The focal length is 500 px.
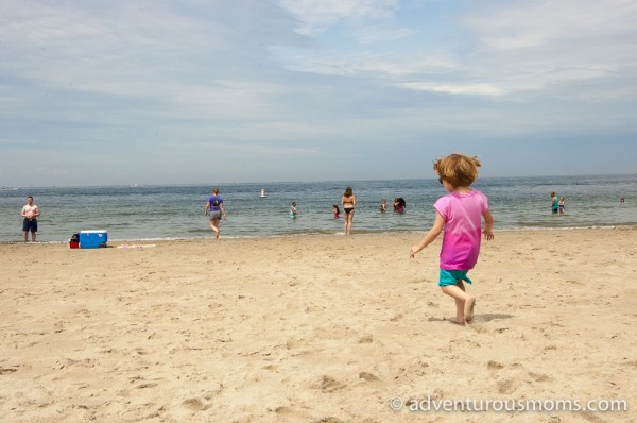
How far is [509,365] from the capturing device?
427 cm

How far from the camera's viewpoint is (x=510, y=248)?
12.8m

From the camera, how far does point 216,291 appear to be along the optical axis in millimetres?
7945

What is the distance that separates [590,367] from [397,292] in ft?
11.7

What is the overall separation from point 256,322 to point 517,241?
415 inches

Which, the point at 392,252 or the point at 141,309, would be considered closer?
the point at 141,309

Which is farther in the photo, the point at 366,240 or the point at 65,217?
the point at 65,217

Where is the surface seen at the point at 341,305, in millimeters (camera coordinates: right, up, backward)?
(308, -1269, -6777)

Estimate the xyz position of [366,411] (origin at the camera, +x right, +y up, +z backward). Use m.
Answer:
(0.34, -1.41, -3.54)

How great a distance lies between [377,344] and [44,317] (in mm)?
4388

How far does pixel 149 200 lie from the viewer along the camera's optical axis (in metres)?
69.4

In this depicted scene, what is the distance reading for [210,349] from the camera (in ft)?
16.6

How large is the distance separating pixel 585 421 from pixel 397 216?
26761mm

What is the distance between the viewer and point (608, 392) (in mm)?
3654

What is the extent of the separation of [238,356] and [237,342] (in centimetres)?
45

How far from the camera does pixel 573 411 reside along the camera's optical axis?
3.41 metres

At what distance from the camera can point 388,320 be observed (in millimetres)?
5938

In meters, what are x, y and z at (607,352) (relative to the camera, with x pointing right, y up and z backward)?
(2.61, -1.27, -4.53)

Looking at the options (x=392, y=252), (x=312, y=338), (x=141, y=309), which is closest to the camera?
(x=312, y=338)

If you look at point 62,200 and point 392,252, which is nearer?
point 392,252

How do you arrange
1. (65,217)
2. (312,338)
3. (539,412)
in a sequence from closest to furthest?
(539,412) → (312,338) → (65,217)

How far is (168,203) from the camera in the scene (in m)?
57.8

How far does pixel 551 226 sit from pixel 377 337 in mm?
18495
